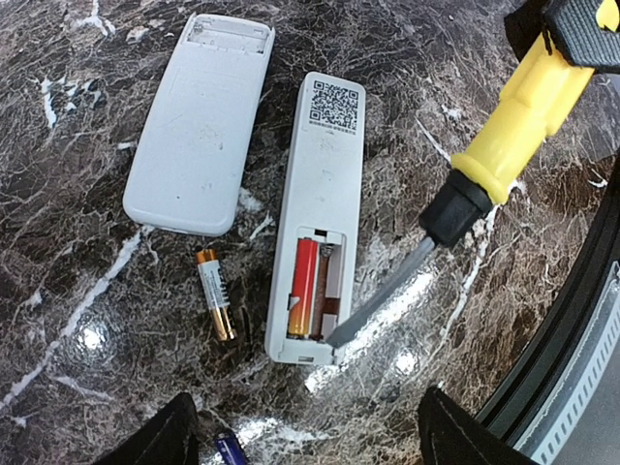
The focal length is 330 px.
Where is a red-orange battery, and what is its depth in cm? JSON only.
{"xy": [302, 295], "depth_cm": 14.4}
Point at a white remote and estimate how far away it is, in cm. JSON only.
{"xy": [184, 183], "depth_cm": 14.2}
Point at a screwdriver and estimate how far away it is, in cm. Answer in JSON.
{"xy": [539, 96], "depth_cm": 6.4}
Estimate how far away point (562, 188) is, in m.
0.236
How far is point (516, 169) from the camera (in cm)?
7.2
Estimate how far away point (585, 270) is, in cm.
22.8
